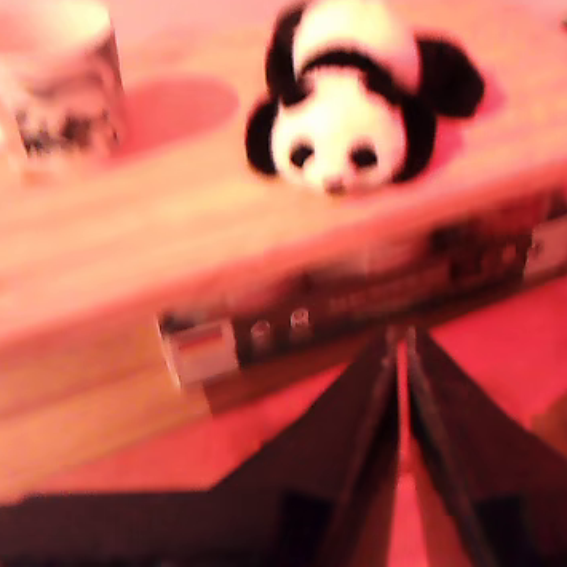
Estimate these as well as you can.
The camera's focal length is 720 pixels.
Query: What's the stuffed panda toy located at <360, 87>'s width in cm?
Result: It's about 12.0 cm across.
